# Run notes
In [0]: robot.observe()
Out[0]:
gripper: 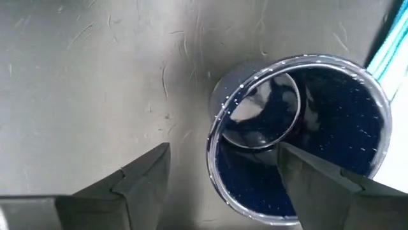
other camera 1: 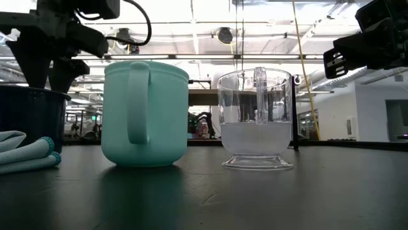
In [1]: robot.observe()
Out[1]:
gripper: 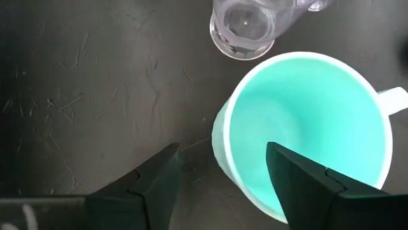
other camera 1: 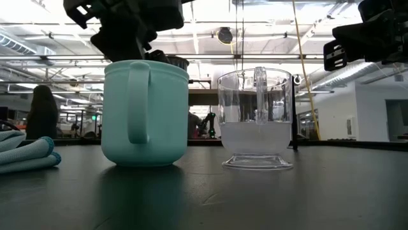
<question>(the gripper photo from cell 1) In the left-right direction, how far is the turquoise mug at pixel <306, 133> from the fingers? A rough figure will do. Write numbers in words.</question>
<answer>right: seventy-two millimetres</answer>
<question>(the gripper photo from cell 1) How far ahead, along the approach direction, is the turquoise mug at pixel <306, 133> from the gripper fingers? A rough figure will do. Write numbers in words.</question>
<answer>fifty-eight millimetres</answer>
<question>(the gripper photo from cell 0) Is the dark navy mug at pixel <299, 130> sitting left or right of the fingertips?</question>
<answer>right</answer>
